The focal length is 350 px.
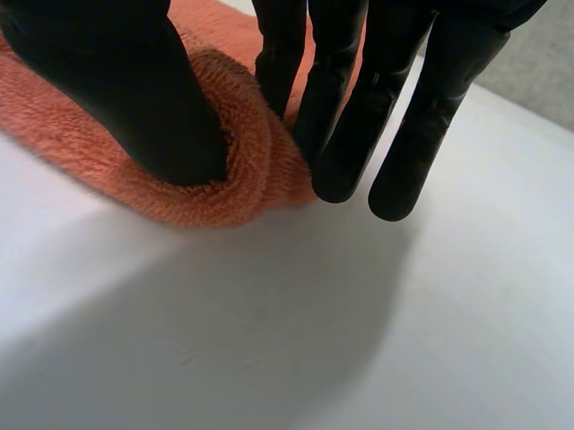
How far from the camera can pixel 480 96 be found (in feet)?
1.49

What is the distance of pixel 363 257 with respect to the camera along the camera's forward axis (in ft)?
0.69

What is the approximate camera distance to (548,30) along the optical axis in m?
0.49

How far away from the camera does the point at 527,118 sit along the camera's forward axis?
439 millimetres

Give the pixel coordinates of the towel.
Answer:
(245, 186)
